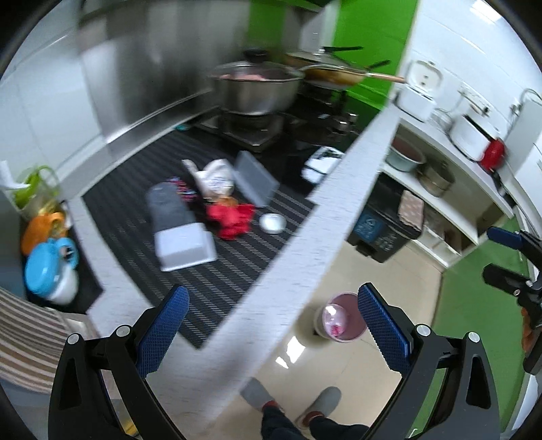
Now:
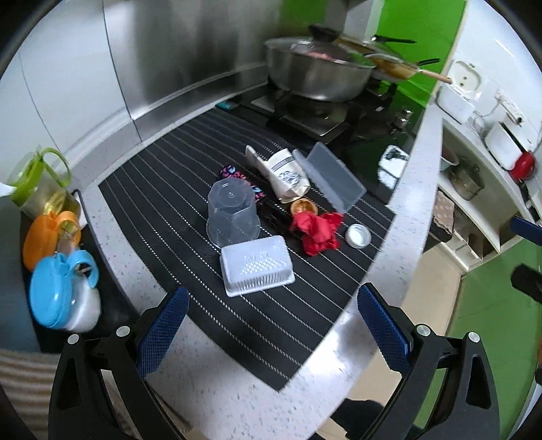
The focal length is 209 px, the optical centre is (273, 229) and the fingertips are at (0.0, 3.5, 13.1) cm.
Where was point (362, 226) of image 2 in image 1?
[278, 215]
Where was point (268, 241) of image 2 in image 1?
[188, 227]
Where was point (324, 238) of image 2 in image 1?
[230, 223]
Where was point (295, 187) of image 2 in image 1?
[219, 188]
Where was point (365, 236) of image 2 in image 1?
[279, 223]
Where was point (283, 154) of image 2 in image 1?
[216, 164]
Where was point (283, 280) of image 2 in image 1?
[203, 258]
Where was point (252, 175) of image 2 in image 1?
[191, 182]
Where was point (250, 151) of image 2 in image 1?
[186, 163]
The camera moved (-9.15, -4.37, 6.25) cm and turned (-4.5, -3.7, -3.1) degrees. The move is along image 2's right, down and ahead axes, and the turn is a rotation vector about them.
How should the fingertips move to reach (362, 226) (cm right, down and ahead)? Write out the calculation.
In image 1: (278, 215)
Lens distortion: too large to triangulate
Depth by eye ≈ 26.7 cm
Right of the camera ≈ 12.2 cm
Down from the camera ≈ -0.5 cm
From the fingertips = (right, down, depth) - fingertips = (12.2, -0.5, 26.7) - (0.0, 3.5, 13.1) = (12.2, -4.0, 13.6) cm
Between the fingers? no
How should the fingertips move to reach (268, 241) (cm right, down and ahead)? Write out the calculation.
In image 1: (188, 227)
Lens distortion: too large to triangulate
Depth by eye ≈ 21.8 cm
Right of the camera = (x - centre x) * depth / focal length = (268 - 273) * 21.8 / 209 = -0.5 cm
Down from the camera = (y - centre y) * depth / focal length = (241 - 229) * 21.8 / 209 = 1.3 cm
From the fingertips = (right, down, depth) - fingertips = (-0.5, 1.3, 21.8) - (0.0, 3.5, 13.1) = (-0.5, -2.2, 8.7) cm
Between the fingers? no
